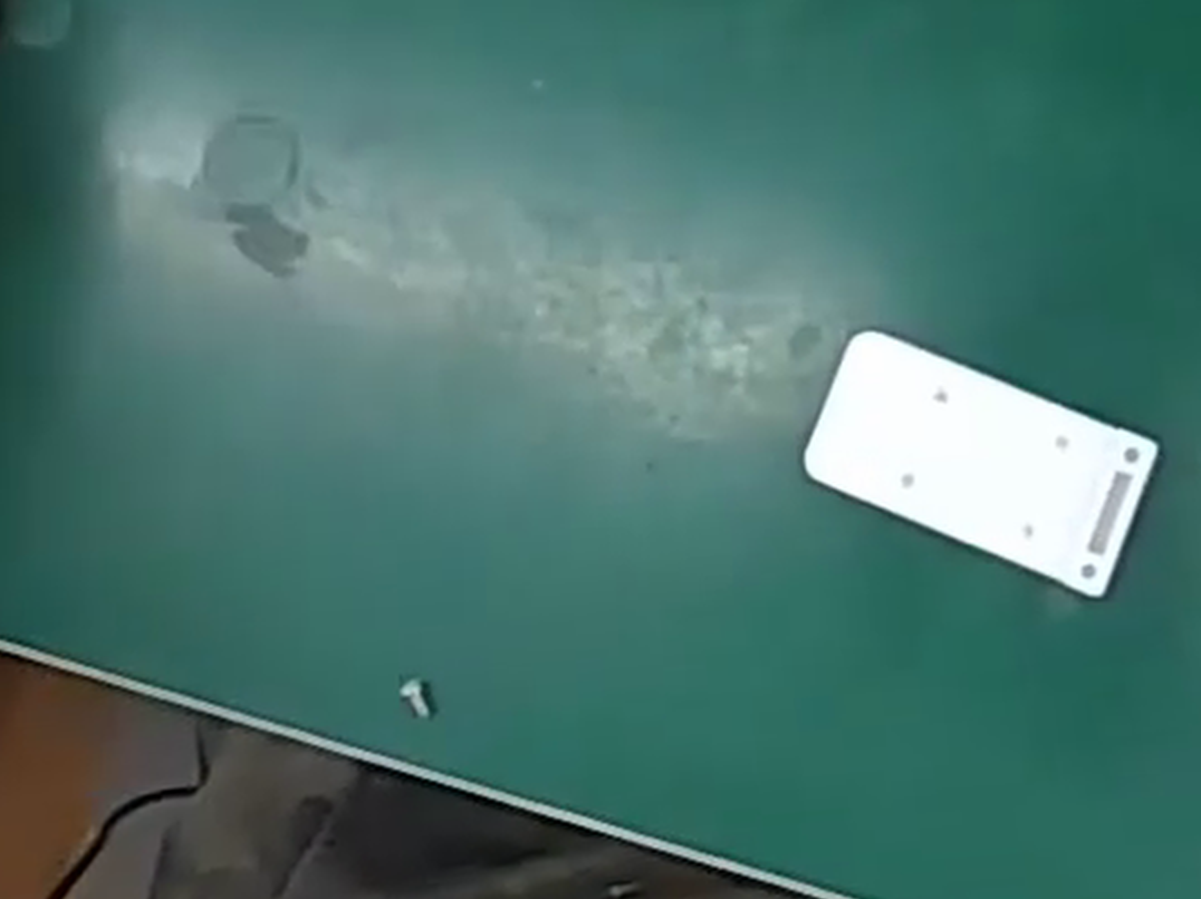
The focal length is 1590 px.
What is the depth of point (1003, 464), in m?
0.273
